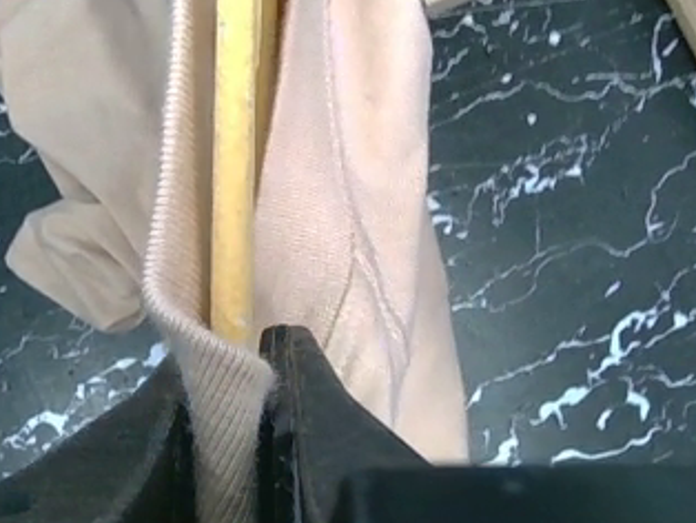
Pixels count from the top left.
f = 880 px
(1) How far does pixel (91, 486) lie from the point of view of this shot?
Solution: Roughly 8.1cm.
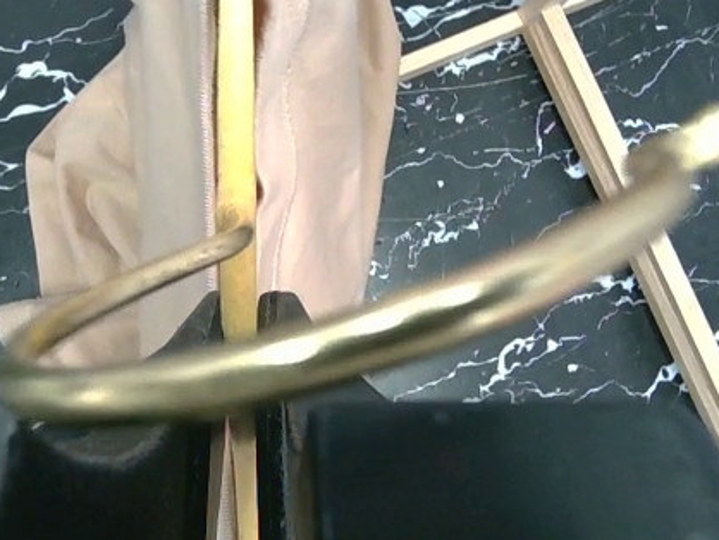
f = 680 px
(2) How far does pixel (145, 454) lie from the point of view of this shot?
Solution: Roughly 6.4cm.
